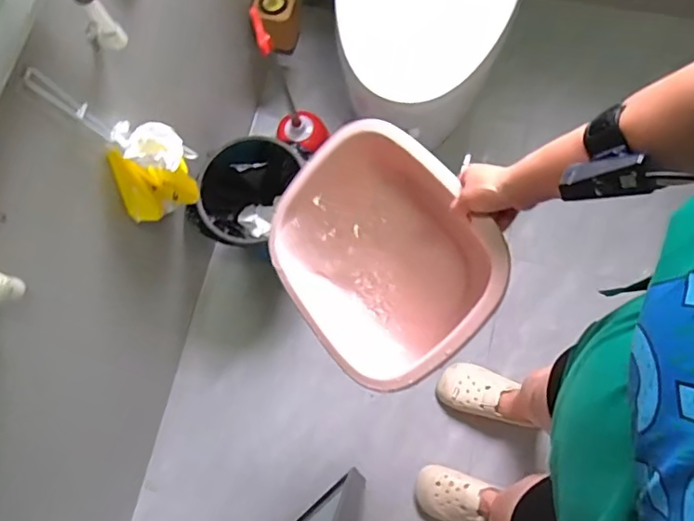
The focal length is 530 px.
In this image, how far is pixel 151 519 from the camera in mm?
1281

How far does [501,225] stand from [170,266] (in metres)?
0.804

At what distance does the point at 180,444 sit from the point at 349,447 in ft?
1.430

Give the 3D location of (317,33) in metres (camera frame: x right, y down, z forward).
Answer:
(-0.092, -0.712, 1.653)

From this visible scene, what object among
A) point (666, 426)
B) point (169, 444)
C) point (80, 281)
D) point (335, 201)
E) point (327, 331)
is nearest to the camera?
point (666, 426)

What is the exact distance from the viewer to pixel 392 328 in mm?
807

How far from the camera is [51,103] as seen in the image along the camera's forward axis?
2.392 ft

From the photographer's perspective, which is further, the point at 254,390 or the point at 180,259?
the point at 254,390

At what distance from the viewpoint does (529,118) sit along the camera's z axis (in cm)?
133.1

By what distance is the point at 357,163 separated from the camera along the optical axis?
84.6cm

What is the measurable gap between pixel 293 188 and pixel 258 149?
48.7 cm

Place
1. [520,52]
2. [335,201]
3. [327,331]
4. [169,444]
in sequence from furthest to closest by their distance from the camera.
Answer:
1. [520,52]
2. [169,444]
3. [335,201]
4. [327,331]

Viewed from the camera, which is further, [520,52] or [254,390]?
[520,52]

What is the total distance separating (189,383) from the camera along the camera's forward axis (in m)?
1.366

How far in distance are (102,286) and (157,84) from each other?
598 mm

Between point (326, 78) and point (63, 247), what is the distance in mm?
969

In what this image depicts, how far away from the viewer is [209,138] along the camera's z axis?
1525mm

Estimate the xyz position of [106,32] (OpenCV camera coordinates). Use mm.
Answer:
(-351, -334, 768)

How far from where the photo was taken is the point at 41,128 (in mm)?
744

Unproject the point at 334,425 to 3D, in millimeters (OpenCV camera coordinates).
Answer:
(-32, 416, 1325)

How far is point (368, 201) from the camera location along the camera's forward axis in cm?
86.2

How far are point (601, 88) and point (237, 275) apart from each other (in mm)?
1257
